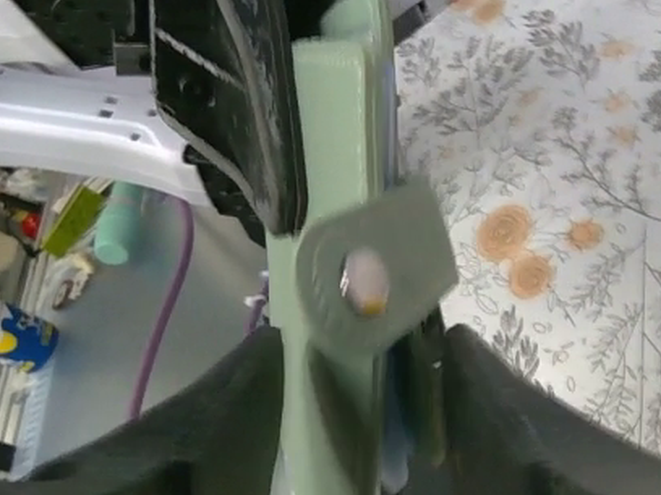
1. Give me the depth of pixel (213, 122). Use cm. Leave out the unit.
19.8
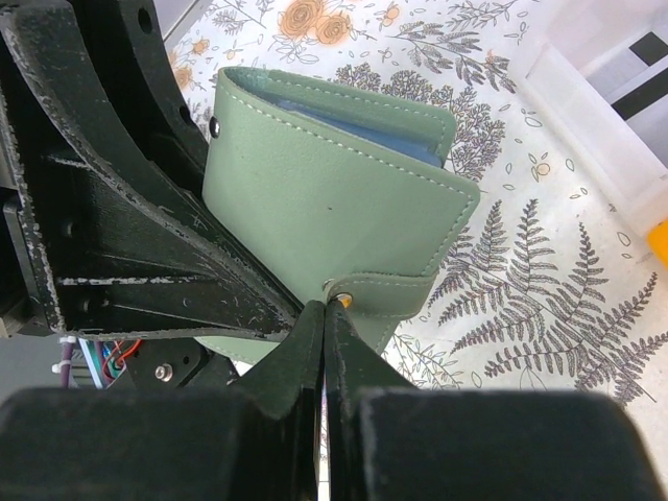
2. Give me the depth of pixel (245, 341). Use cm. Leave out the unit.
17.6
